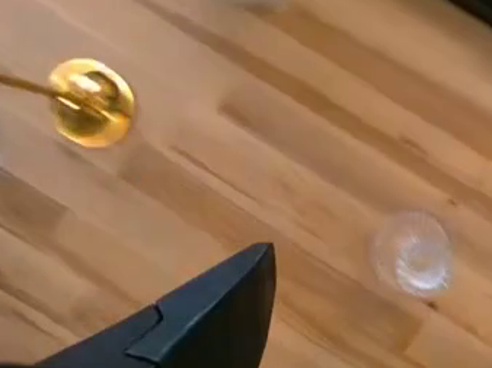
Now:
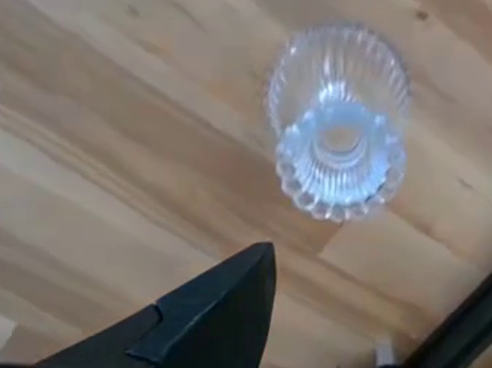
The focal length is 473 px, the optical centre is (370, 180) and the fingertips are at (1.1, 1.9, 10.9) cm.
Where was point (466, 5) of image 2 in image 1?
[476, 196]
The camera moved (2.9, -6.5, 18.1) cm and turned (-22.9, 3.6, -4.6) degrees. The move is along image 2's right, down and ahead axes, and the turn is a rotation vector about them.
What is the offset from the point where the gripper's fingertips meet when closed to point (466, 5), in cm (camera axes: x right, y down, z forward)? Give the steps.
In image 1: (476, 196)
Lens distortion: small, but there's too little parallax to triangulate reliably
Depth by eye: about 22.6 cm
Right of the camera = (x - centre x) * depth / focal length = (466 - 370) * 22.6 / 473 = 4.6 cm
Down from the camera = (y - centre y) * depth / focal length = (5 - 180) * 22.6 / 473 = -8.4 cm
Offset = (right, down, depth) - fingertips = (4.6, -8.4, 22.6) - (1.1, 1.9, 10.9) = (3.5, -10.3, 11.7) cm
Between the fingers? no
